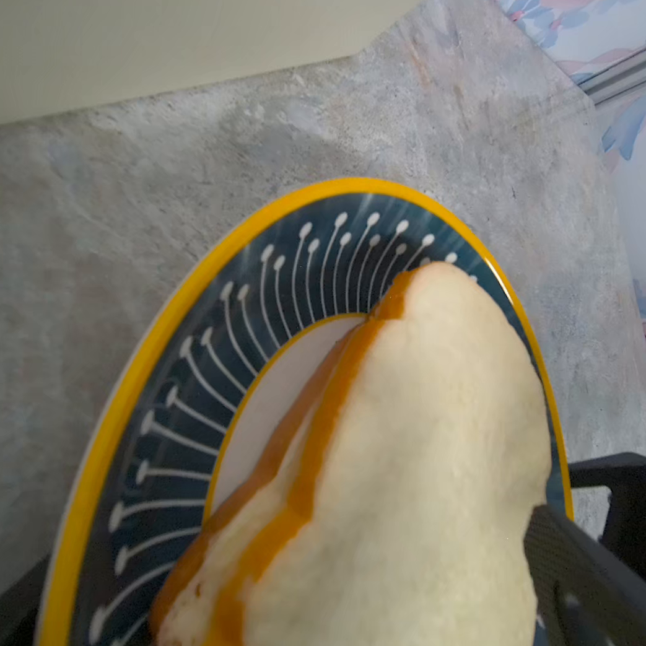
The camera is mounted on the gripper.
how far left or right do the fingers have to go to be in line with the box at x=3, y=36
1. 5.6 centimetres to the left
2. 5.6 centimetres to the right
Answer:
1.
